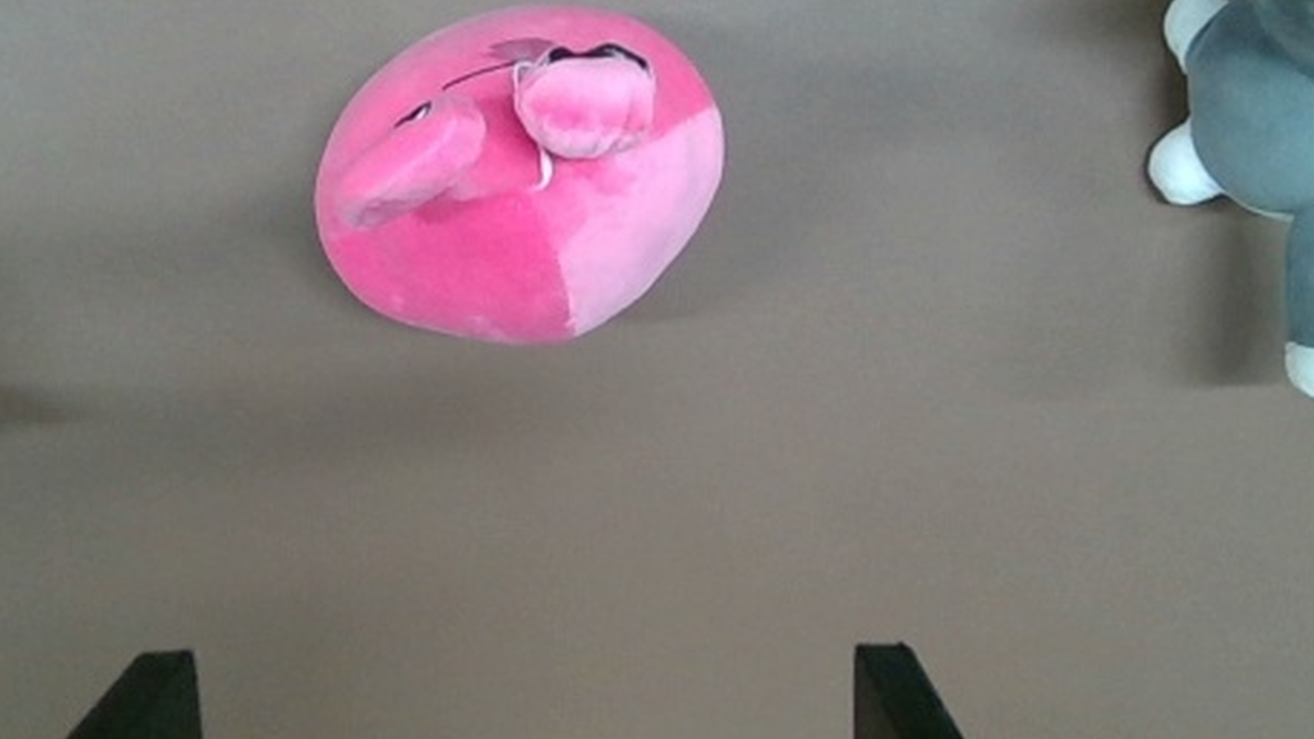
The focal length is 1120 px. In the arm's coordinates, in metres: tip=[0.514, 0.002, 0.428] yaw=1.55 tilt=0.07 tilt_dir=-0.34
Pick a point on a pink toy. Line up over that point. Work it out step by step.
Pink toy: pixel (521, 171)
Going straight down, the gripper lands at: (584, 277)
Gap right in the image ~ -0.023 m
Gap up in the image ~ 0.047 m
Image right, in the arm's axes = (cos(yaw), sin(yaw)) = (cos(1.55), sin(1.55)) = (0.021, 1.000)
Image up, in the arm's axes = (-sin(yaw), cos(yaw)) = (-1.000, 0.021)
Move = gap right * image right + gap up * image up = -0.023 * (0.021, 1.000) + 0.047 * (-1.000, 0.021) = (-0.047, -0.022) m
New position = tip + move = (0.514, 0.002) + (-0.047, -0.022) = (0.467, -0.020) m
Distance to move = sqrt((-0.047)**2 + (-0.022)**2) = 0.052 m
Lined up before the move (within 0.02 m)? 0.052 >= 0.02, so no
